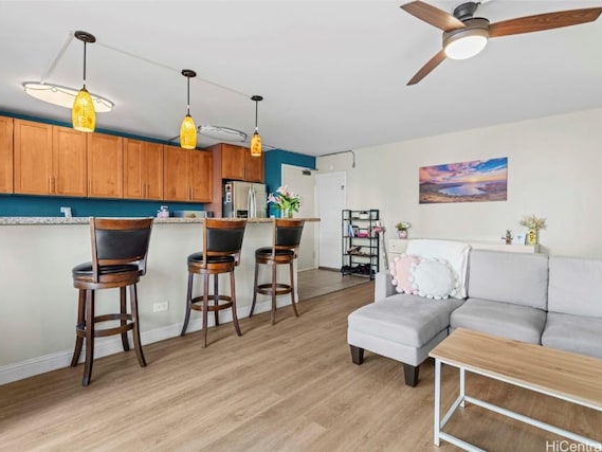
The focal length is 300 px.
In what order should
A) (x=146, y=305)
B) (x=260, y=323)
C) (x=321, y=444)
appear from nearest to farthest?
(x=321, y=444) → (x=146, y=305) → (x=260, y=323)

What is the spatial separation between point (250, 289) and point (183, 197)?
2.53 metres

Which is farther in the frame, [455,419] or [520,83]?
[520,83]

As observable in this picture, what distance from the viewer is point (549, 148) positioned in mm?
4128

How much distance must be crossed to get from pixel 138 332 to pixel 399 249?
4.12 meters

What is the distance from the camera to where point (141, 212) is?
507 cm

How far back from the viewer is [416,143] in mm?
5311

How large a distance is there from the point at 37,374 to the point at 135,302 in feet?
2.71

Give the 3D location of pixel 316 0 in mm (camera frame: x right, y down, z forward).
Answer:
(94, -1386, 1868)

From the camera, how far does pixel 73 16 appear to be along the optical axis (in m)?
1.98

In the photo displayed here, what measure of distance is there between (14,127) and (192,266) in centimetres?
309

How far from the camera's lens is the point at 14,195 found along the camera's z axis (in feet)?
12.6

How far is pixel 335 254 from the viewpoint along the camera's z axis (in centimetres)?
650

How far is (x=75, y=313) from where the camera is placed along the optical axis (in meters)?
2.30

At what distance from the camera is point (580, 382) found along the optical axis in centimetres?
130

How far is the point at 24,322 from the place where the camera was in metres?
2.08

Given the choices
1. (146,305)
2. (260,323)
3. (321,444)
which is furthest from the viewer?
(260,323)

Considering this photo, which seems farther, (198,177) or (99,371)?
(198,177)

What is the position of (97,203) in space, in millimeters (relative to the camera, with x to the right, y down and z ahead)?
(-3119, -341, 4574)

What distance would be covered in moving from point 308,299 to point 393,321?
2209 mm

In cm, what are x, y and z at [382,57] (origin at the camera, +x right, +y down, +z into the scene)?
(68, -141, 255)

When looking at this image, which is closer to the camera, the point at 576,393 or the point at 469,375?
the point at 576,393

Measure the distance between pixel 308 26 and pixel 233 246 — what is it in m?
1.83
